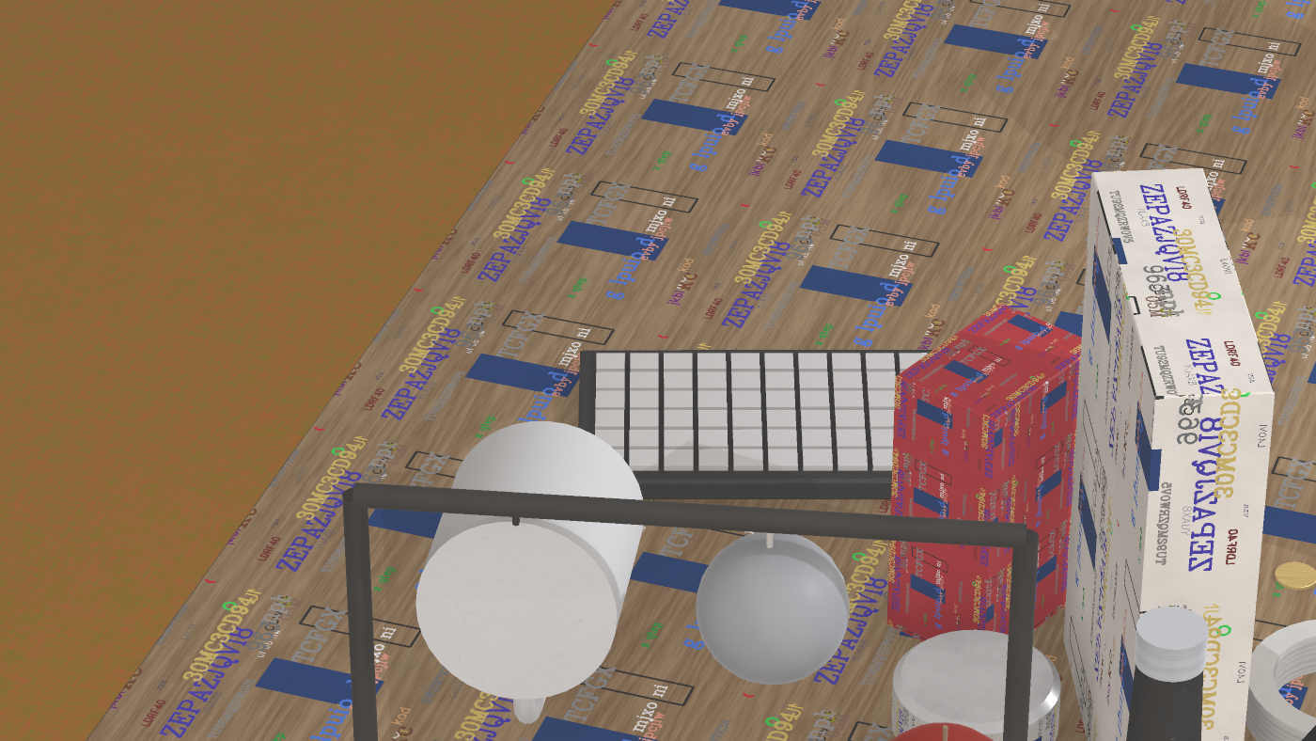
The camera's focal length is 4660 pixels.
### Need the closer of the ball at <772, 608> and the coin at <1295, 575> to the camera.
The ball

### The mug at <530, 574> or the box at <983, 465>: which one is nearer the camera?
The mug

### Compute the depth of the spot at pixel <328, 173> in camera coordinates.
About 4.06 m

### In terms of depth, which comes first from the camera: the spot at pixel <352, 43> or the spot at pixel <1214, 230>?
The spot at pixel <1214, 230>

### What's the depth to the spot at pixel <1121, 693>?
About 2.25 m

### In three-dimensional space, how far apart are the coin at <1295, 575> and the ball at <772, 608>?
About 0.57 m

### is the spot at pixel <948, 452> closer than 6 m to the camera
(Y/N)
Y

